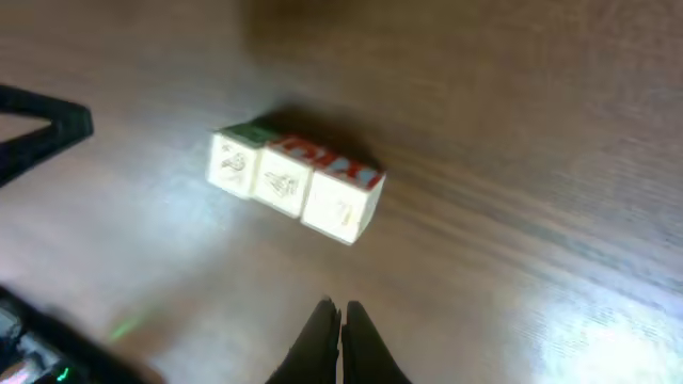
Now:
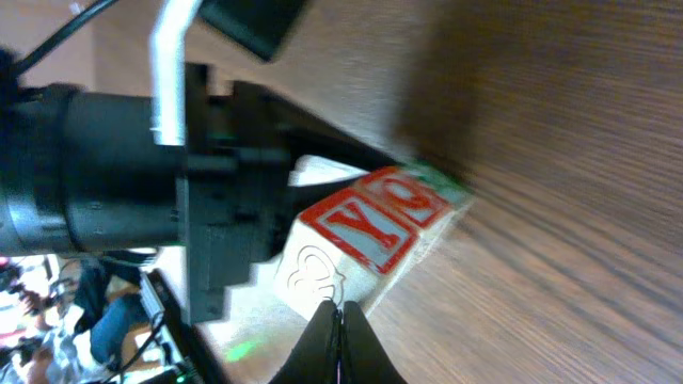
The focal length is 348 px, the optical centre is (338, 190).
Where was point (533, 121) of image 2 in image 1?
[276, 57]
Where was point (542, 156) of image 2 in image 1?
[288, 82]
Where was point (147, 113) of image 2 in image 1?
out of view
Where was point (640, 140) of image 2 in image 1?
[333, 61]
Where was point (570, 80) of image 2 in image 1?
[289, 25]
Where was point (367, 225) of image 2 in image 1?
moved
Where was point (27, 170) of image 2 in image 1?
out of view
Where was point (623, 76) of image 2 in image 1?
[315, 19]
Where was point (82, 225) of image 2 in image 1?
out of view
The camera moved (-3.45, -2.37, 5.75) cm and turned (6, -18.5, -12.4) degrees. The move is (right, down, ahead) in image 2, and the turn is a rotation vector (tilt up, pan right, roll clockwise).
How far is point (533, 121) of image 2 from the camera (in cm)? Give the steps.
Same point in image 1: (276, 57)
Lens distortion: small
With the camera's turn undone = (276, 57) rotated by (-6, 18.5, 12.4) degrees = (414, 99)
Shift in x = 414 − 533 = -119 px
Pixels from centre = 414 − 338 = 76 px
Depth = (focal length × move right − pixels from centre × move ahead) / shift = (348 × (-3.45) − 76 × 5.75) / (-119) = (-1200.6 − 437) / (-119) = -1637.6 / (-119) = 13.8 cm
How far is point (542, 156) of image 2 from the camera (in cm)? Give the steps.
Same point in image 1: (288, 82)
Lens distortion: small
With the camera's turn undone = (288, 82) rotated by (-6, 18.5, 12.4) degrees = (421, 124)
Shift in x = 421 − 542 = -121 px
Pixels from centre = 421 − 338 = 83 px
Depth = (focal length × move right − pixels from centre × move ahead) / shift = (348 × (-3.45) − 83 × 5.75) / (-121) = (-1200.6 − 477.25) / (-121) = -1677.85 / (-121) = 13.9 cm
